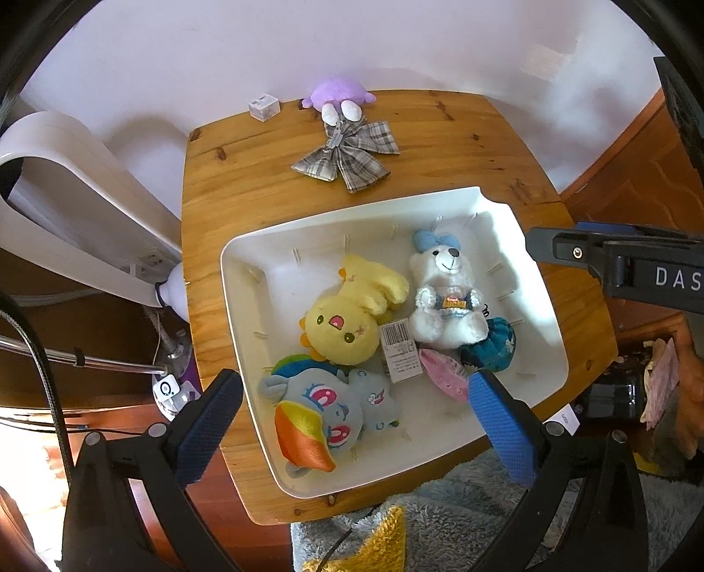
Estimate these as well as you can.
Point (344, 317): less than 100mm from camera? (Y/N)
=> N
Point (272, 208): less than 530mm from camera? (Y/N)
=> Y
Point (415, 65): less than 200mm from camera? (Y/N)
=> N
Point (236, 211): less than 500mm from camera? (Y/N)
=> Y
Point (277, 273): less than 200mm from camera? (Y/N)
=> N
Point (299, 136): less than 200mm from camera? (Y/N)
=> N
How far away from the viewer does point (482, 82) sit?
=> 373mm
